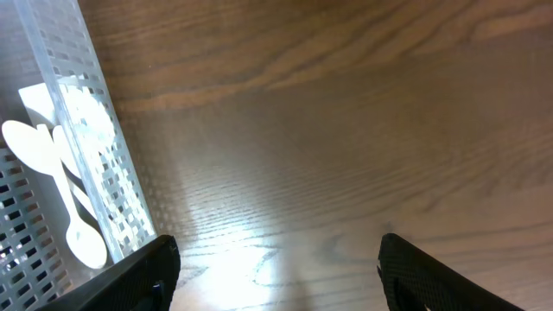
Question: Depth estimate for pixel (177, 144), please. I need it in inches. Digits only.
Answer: 11.8

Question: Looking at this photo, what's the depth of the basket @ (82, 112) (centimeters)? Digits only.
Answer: 23.0

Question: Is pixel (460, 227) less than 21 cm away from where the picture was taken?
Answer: Nope

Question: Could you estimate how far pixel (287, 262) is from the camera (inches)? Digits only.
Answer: 13.1

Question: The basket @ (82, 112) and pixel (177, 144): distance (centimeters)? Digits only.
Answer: 9.3

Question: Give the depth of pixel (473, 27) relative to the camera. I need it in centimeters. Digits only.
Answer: 29.2

